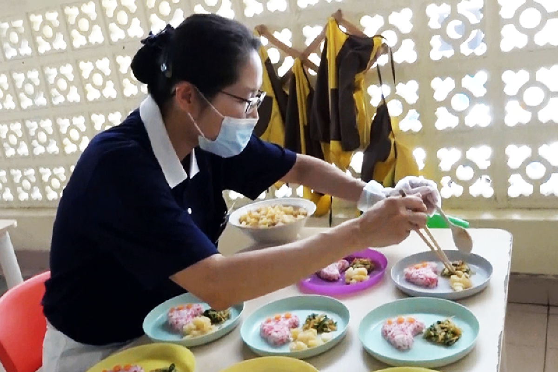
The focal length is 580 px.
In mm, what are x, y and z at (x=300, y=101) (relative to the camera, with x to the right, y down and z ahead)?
(88, -346, 2365)

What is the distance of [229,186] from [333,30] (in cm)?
87

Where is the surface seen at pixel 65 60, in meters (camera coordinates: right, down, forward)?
(-1.05, -0.62, 2.87)

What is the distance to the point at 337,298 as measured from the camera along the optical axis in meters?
1.32

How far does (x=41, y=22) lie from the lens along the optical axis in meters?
2.86

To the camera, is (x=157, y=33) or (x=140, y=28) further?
(x=140, y=28)

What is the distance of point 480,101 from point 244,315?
139 cm

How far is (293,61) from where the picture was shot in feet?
7.84

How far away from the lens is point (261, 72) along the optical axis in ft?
4.39

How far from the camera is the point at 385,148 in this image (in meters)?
2.23

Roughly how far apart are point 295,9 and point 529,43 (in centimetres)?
90

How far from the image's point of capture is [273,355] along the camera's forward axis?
1122 millimetres

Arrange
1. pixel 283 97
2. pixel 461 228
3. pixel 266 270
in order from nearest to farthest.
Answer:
pixel 266 270
pixel 461 228
pixel 283 97

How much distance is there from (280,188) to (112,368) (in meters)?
1.52

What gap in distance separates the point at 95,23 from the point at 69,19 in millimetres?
162

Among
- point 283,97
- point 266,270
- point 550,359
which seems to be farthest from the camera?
point 283,97

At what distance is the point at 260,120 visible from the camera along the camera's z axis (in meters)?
2.42

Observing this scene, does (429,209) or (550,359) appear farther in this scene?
(550,359)

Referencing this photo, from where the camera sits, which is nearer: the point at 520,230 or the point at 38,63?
the point at 520,230

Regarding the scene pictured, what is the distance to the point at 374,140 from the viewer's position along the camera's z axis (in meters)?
2.27

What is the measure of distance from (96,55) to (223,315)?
1909 millimetres

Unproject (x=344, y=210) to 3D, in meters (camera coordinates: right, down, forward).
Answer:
(0.29, 0.11, 2.53)

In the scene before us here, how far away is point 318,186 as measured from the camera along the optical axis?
1.74 meters
